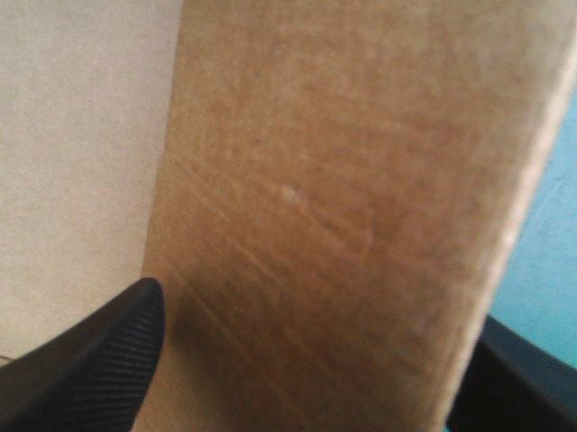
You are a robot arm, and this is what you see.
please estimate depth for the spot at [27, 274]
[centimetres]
19.0 centimetres
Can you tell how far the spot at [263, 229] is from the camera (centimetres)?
9.9 centimetres
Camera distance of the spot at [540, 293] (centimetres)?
16.6 centimetres
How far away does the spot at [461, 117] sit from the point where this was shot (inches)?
2.4 inches
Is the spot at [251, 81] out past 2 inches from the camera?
yes
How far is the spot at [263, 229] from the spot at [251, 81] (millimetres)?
36 millimetres
